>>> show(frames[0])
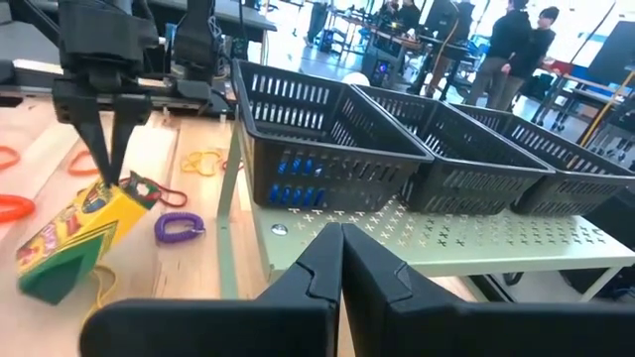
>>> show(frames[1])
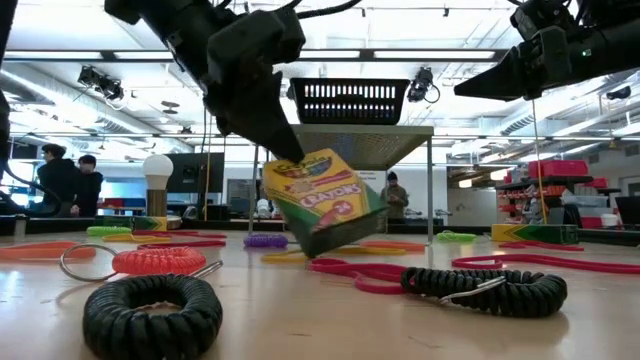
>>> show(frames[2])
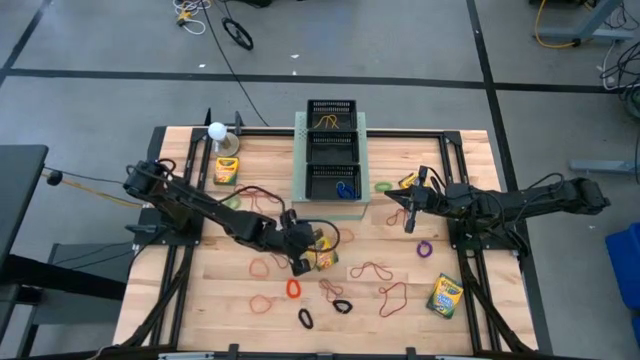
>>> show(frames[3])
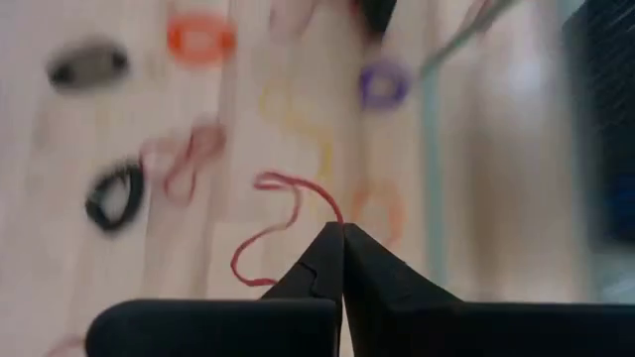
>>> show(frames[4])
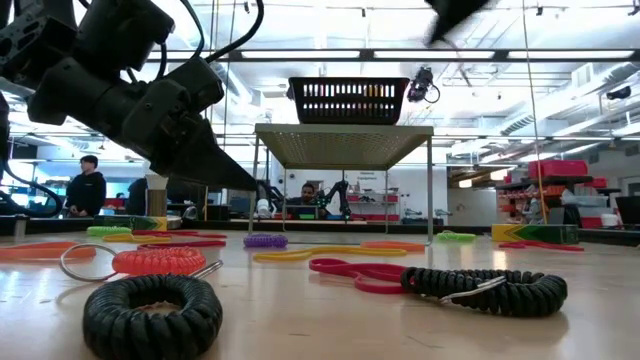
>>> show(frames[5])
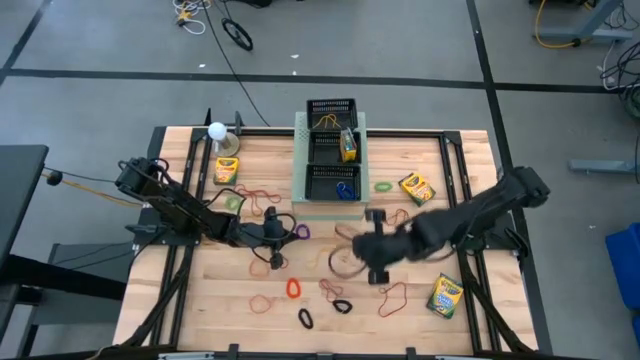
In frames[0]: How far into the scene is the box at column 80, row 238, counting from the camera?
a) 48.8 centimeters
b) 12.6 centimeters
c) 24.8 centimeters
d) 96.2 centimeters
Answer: c
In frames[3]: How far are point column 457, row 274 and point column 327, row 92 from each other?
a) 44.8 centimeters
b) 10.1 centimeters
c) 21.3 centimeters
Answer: c
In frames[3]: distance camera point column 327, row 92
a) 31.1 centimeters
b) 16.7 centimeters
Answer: a
